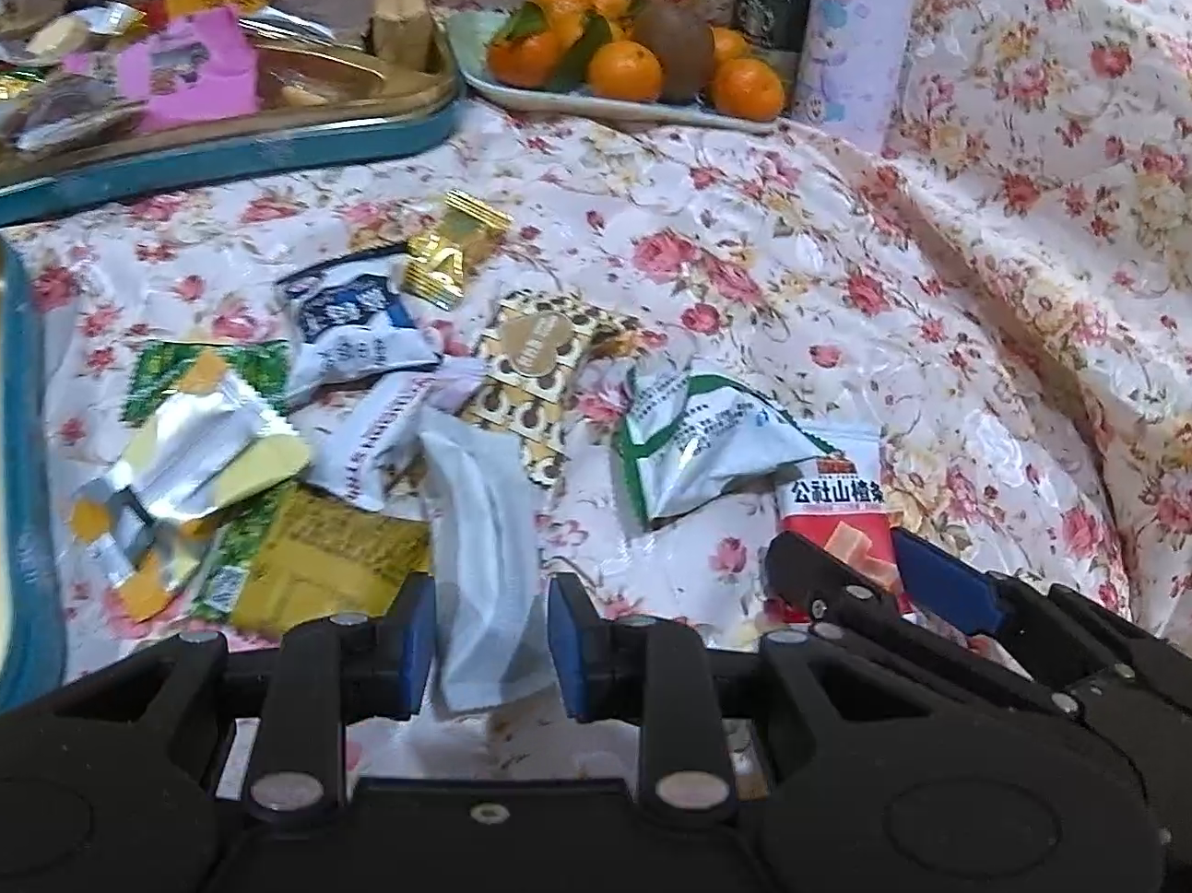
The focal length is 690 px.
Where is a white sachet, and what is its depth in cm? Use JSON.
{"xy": [493, 657], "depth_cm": 16.3}
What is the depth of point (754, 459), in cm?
19.8
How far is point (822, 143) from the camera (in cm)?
34.1
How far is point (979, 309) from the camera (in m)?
0.292
